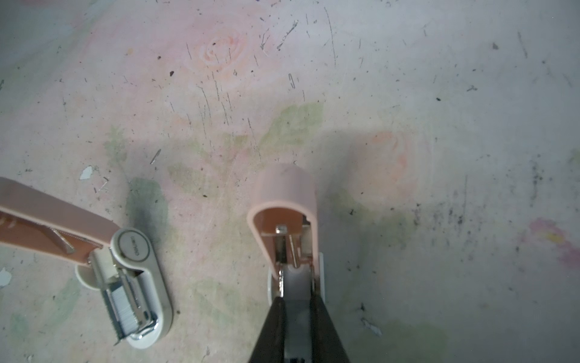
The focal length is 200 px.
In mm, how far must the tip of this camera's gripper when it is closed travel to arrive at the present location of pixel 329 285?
32

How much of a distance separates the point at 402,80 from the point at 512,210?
94 millimetres

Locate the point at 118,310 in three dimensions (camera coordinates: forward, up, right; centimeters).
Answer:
(11.9, -6.6, -10.4)

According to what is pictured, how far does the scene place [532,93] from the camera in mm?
121

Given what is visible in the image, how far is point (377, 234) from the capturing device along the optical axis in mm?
119

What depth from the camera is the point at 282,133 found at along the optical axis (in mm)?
142

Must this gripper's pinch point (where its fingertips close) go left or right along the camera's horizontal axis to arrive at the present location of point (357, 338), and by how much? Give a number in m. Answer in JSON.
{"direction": "right", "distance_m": 0.035}

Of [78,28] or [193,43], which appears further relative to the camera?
[78,28]

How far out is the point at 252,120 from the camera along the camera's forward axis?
147 mm

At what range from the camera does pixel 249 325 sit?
12.1 centimetres

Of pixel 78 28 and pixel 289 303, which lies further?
pixel 78 28

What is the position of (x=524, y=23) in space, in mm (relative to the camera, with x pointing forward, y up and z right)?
(131, 100, 146)

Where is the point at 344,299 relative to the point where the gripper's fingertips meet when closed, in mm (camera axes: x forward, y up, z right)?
(21, -7, 29)

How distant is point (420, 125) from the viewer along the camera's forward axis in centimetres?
12.8

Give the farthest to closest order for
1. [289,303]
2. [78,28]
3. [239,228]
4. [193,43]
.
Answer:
[78,28] > [193,43] > [239,228] > [289,303]

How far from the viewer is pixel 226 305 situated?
12.5cm

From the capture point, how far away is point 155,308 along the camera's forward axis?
0.12 metres

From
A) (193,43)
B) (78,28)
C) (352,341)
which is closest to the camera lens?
(352,341)

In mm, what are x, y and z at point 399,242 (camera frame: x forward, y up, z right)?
(117, -28, 60)

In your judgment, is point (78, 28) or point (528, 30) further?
point (78, 28)

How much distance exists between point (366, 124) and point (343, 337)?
0.12m

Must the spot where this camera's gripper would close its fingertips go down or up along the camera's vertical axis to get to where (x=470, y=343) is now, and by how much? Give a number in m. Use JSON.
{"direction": "down", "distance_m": 0.022}

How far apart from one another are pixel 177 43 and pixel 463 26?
8.52 inches

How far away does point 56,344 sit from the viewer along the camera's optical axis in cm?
13.8

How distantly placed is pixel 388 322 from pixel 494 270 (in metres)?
0.06

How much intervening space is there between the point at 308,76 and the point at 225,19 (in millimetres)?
92

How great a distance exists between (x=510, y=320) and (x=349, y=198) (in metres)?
0.10
